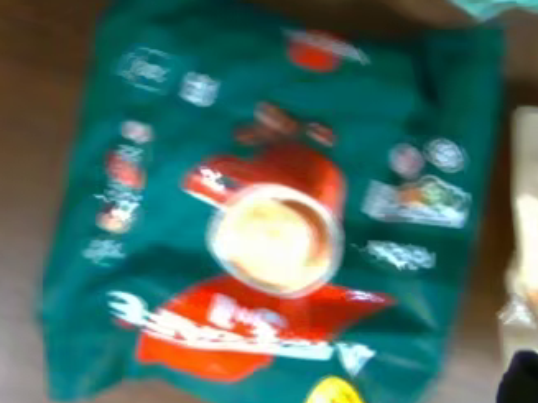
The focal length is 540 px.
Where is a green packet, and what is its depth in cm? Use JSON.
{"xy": [283, 152], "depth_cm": 23.8}
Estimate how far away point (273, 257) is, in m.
0.244
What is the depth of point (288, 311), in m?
0.244
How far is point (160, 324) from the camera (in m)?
0.258
